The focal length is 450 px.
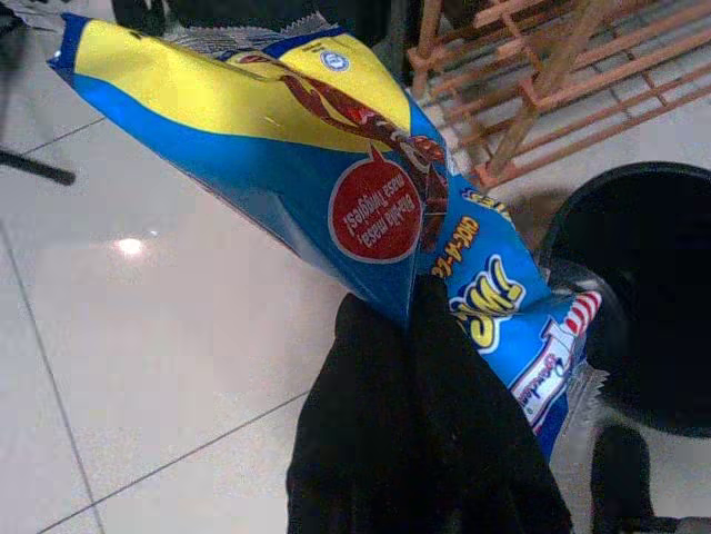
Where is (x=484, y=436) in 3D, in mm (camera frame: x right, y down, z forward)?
(17, 23, 60)

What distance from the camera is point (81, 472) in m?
0.633

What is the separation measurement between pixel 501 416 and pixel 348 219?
0.037m

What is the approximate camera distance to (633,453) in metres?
0.597

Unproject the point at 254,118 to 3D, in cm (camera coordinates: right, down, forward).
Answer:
(-1.5, -2.2, 6.7)

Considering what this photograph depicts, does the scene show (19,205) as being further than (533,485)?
Yes

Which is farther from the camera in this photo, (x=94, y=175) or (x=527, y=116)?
(x=94, y=175)

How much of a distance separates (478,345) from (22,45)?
3.358 feet

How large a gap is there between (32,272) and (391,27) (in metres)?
0.661

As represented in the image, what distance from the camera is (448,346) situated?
0.226 ft

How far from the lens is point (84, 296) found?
696mm

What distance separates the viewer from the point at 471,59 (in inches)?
29.39

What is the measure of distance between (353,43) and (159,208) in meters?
0.678

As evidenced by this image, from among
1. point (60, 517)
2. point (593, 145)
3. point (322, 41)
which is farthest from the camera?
point (593, 145)

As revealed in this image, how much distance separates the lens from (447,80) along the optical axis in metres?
0.722

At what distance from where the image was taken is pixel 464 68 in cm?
75.0

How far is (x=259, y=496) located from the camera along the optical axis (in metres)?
0.623
